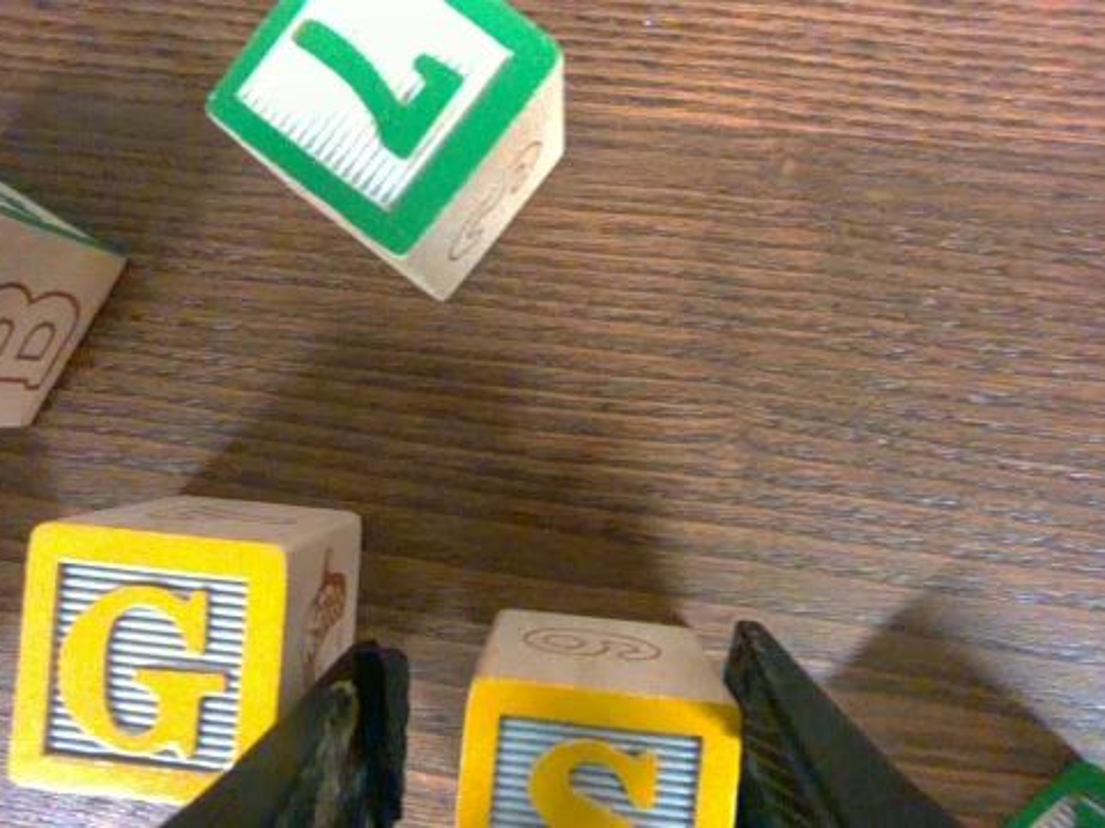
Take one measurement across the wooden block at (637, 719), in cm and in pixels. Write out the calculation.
True size ≈ 2.9 cm
Endpoints: (466, 719), (740, 719)
Size in the image = 740 − 466 = 274 px
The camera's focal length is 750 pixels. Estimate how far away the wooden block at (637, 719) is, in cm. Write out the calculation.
Depth = focal length × true size / size in the image = 750 × 2.9 / 274 = 7.9 cm
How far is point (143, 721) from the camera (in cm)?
8.5
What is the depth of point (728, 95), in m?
0.117
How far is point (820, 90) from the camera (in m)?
0.116
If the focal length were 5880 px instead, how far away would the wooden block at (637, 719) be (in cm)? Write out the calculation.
Depth = focal length × true size / size in the image = 5880 × 2.9 / 274 = 62.2 cm
